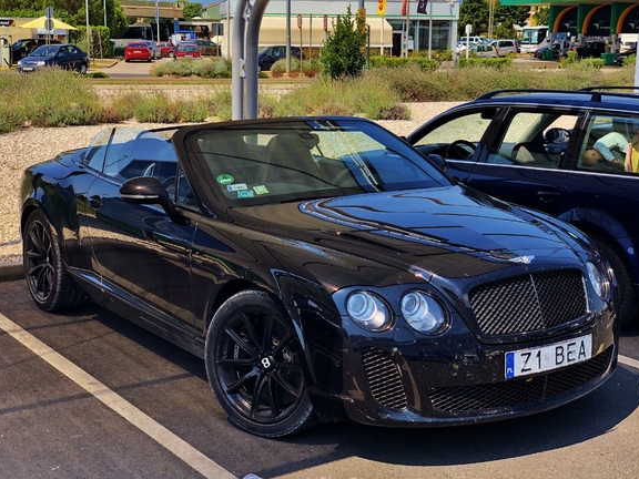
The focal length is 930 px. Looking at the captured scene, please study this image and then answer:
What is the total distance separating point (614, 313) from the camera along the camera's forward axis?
4.80 metres

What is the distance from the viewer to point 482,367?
4.19 metres

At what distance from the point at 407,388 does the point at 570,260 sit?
3.74ft

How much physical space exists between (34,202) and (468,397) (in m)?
4.03

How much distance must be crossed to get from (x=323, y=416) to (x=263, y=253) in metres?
0.88

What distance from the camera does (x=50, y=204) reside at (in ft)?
22.1

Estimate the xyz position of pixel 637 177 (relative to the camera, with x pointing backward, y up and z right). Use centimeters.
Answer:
(-642, 43, 220)

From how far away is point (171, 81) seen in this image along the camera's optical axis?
117ft

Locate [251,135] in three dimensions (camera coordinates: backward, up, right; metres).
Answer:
(-5.77, 0.64, -0.42)

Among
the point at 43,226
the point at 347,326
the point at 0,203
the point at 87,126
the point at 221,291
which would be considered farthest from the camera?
the point at 87,126

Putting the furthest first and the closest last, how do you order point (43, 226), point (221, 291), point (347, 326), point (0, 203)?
point (0, 203), point (43, 226), point (221, 291), point (347, 326)

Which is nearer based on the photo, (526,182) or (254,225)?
(254,225)

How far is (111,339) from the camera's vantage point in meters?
6.42

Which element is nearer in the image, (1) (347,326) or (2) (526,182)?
(1) (347,326)

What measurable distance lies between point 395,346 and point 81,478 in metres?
1.54

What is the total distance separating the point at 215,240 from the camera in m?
5.00

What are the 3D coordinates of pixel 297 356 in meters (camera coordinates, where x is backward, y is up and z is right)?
(-4.42, -0.55, -0.10)

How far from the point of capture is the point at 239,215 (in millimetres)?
5108

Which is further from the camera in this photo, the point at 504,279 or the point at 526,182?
the point at 526,182

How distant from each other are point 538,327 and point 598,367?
1.84 feet

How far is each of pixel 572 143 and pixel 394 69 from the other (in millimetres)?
19880

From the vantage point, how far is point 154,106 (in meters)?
18.8

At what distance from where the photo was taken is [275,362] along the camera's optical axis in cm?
456
